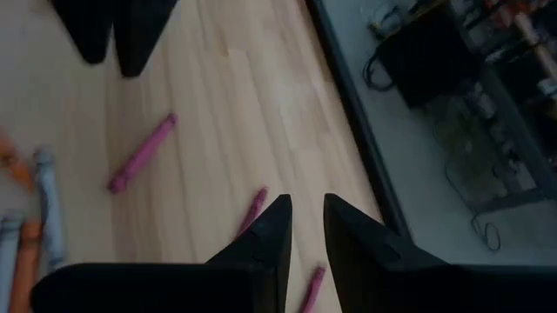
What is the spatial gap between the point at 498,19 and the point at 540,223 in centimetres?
205.5

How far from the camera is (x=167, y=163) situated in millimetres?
223

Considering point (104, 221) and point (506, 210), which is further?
point (506, 210)

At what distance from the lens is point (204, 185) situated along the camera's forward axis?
0.761 feet

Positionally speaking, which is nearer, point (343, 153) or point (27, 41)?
point (27, 41)

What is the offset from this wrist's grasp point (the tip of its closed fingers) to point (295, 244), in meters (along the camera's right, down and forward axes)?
(0.002, 0.061, 0.148)

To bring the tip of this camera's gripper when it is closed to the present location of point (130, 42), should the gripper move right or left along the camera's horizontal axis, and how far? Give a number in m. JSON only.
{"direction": "left", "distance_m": 0.083}

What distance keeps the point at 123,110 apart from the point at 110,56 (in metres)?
0.051

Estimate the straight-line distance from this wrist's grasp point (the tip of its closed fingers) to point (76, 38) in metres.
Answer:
0.141

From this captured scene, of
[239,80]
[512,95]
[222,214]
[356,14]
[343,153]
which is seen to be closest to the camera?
[222,214]

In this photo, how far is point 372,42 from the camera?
2.359m

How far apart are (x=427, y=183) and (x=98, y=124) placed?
214.4 centimetres

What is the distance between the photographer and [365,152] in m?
0.354

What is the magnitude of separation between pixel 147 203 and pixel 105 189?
28mm

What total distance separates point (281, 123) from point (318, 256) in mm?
141

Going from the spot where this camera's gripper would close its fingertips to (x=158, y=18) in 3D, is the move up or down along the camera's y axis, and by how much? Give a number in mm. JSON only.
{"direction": "up", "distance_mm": 88}

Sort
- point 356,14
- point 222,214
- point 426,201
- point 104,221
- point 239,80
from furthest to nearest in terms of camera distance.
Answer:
1. point 356,14
2. point 426,201
3. point 239,80
4. point 222,214
5. point 104,221

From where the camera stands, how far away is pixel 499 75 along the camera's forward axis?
2.075 metres

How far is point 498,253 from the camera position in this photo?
2.169 m

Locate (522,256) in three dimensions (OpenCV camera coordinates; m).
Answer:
(2.043, 0.840, 2.366)

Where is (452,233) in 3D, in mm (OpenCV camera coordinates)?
(1177, 521, 1931)

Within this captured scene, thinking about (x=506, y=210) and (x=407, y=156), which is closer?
(x=407, y=156)

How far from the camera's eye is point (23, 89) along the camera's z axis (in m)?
0.188

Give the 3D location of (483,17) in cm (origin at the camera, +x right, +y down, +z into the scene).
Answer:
(177.2, -123.3, 244.9)

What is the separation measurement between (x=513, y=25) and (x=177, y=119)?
99.36 inches

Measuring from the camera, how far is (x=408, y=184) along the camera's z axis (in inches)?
73.02

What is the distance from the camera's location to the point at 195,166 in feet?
0.769
